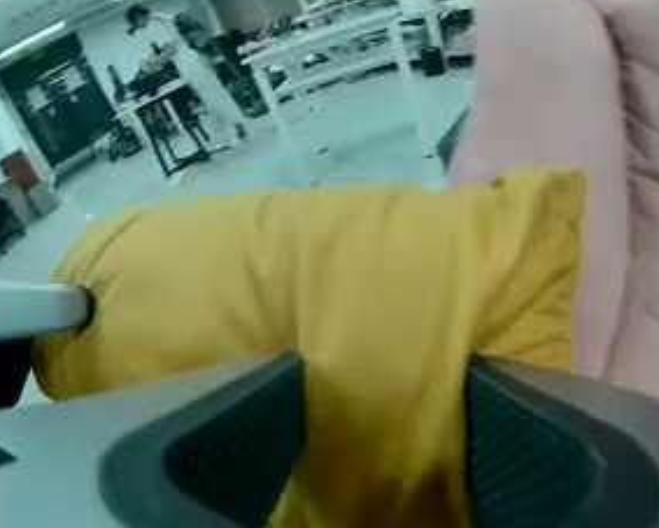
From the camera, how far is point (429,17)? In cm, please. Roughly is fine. 257 cm.
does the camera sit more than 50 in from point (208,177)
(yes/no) Yes.
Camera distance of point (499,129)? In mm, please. 233 mm.
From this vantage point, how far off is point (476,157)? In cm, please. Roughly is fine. 24 cm.
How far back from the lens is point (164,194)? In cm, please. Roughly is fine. 292 cm.
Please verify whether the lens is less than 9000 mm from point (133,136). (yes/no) Yes.
